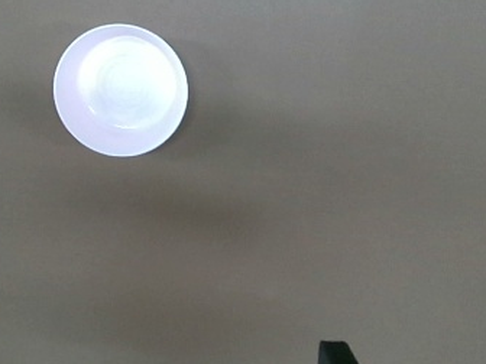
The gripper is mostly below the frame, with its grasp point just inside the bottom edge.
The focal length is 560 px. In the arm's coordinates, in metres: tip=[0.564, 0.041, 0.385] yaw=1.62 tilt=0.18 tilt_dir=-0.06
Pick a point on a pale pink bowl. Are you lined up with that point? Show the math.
Pale pink bowl: at (120, 91)
Spot straight below the gripper: (187, 98)
Error right in the image ≈ -0.065 m
Error up in the image ≈ 0.005 m
Image right, in the arm's axes = (cos(yaw), sin(yaw)) = (cos(1.62), sin(1.62)) = (-0.049, 0.999)
Image up, in the arm's axes = (-sin(yaw), cos(yaw)) = (-0.999, -0.049)
Move = error right · image right + error up · image up = -0.065 · (-0.049, 0.999) + 0.005 · (-0.999, -0.049) = (-0.002, -0.065) m
Target = tip + move = (0.564, 0.041) + (-0.002, -0.065) = (0.562, -0.024) m
Length of the move = √((-0.002)² + (-0.065)²) = 0.065 m
Lined up (within 0.02 m)? 0.065 ≥ 0.02, so no
